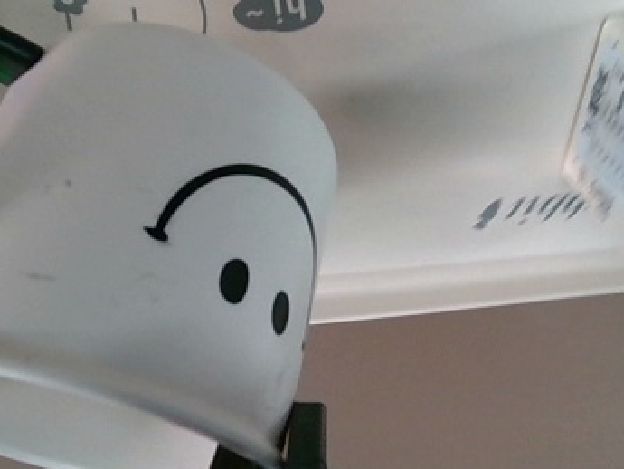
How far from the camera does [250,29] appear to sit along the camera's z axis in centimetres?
22.1

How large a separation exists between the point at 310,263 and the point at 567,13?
14.5 centimetres

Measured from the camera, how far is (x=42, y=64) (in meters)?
0.145

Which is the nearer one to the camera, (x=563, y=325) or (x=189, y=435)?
(x=189, y=435)

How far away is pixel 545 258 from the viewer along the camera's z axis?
0.322 metres

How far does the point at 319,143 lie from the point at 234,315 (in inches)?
2.13

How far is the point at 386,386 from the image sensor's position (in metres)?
0.373

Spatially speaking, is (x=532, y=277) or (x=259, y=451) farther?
(x=532, y=277)

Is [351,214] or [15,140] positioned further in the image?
[351,214]

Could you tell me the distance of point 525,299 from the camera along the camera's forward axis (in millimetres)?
321

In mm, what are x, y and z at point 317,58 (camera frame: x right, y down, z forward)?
(2, -59, 232)

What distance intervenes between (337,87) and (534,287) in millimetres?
146

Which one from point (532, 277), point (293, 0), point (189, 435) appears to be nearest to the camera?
point (189, 435)

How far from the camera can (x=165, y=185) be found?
0.127m

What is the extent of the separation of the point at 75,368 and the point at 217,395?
2.4 cm

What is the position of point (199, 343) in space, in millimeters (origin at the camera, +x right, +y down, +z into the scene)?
(-19, 18, 118)

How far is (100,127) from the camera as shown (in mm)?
129

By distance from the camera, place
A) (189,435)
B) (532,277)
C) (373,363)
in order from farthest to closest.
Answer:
1. (373,363)
2. (532,277)
3. (189,435)

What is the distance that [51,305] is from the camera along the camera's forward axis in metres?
0.110

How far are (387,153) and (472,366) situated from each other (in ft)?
0.516

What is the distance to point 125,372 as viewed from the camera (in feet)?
0.360

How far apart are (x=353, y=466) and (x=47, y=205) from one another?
1.121 feet

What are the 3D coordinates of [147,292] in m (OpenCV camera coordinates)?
(-0.027, 0.009, 0.116)
